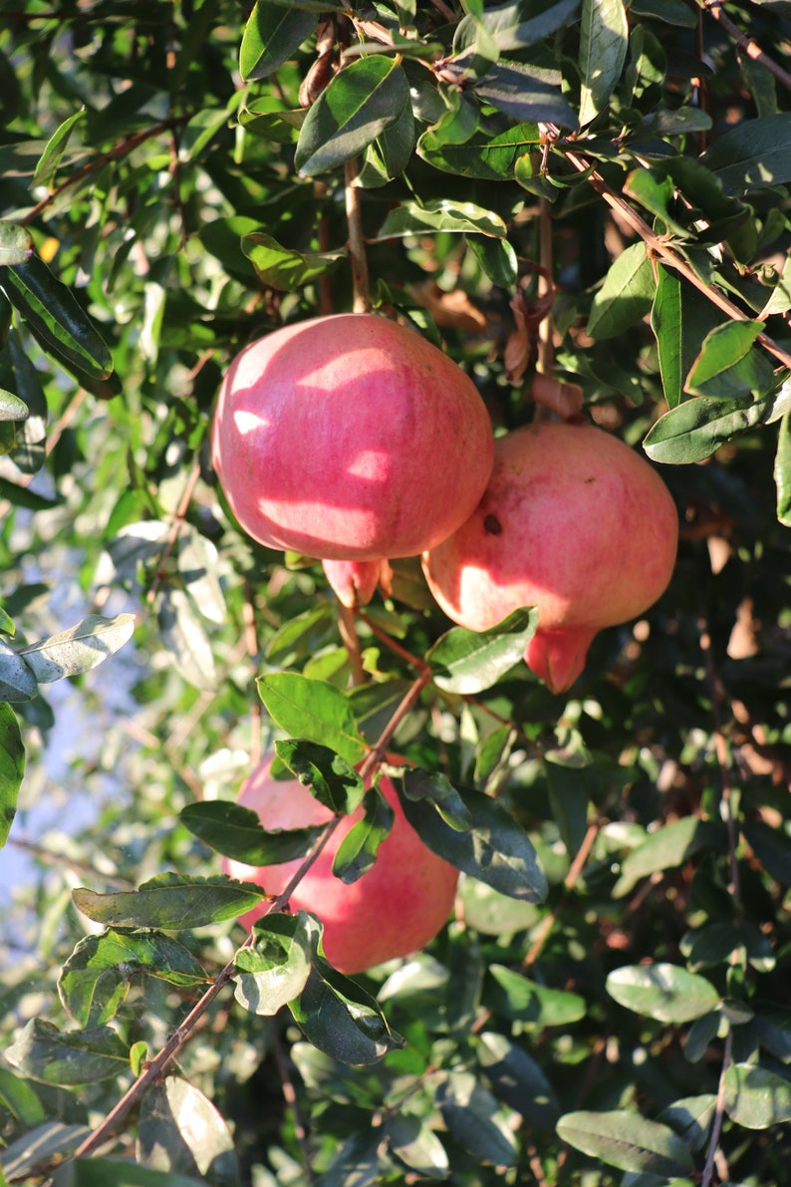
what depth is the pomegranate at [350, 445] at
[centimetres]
about 45.2 cm

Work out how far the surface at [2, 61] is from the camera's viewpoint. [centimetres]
about 60.6 cm

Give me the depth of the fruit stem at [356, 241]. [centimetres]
about 50.8 cm

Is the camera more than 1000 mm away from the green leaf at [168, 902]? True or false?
false

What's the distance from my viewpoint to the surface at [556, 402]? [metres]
about 0.528 m

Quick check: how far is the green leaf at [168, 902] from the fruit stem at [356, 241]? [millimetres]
about 221 mm

